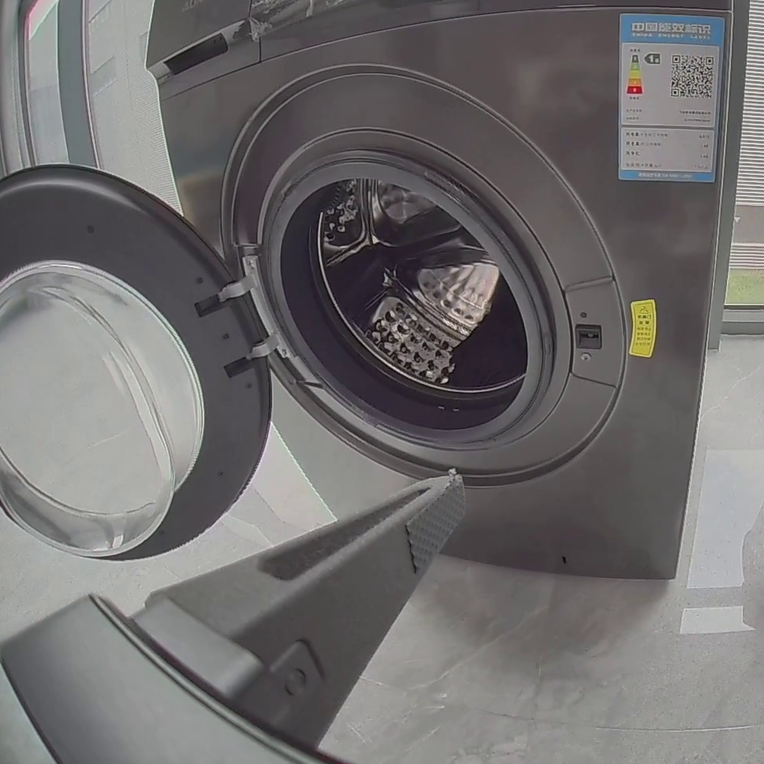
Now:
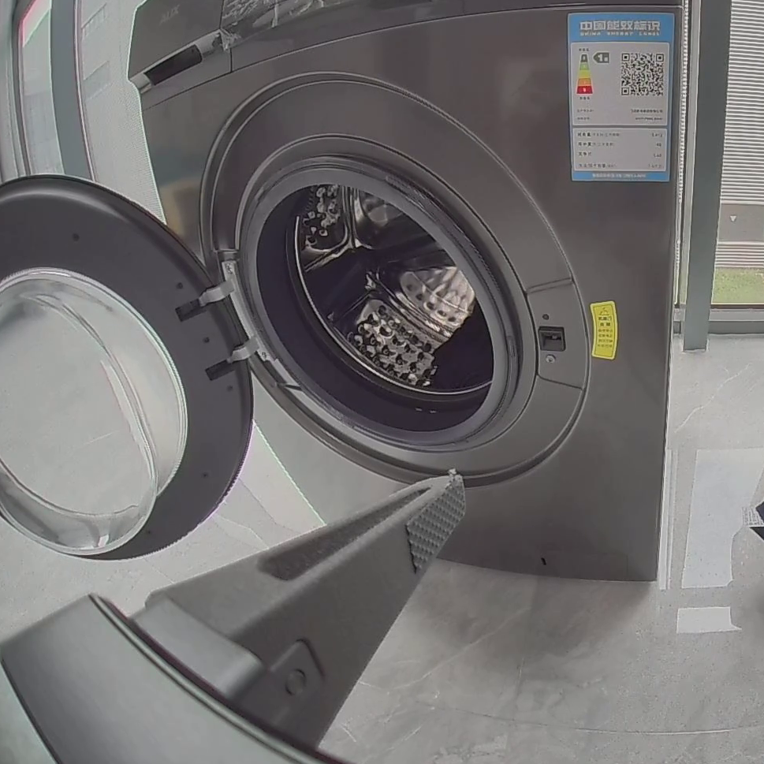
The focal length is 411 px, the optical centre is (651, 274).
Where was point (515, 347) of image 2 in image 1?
[550, 344]
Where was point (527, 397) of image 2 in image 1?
[559, 395]
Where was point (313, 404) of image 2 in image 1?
[334, 401]
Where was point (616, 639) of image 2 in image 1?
[635, 637]
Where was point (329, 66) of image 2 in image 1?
[367, 58]
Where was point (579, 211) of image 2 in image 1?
[623, 210]
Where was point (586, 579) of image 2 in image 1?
[605, 577]
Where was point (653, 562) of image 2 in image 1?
[672, 560]
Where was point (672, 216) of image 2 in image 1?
[715, 216]
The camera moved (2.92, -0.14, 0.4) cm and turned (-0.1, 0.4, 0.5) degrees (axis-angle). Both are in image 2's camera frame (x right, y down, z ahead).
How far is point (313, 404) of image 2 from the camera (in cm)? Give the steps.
Same point in image 1: (334, 401)
Lens distortion: too large to triangulate
Depth: about 40.3 cm
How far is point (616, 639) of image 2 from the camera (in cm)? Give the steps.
Same point in image 1: (635, 637)
Lens distortion: too large to triangulate
Depth: about 46.1 cm
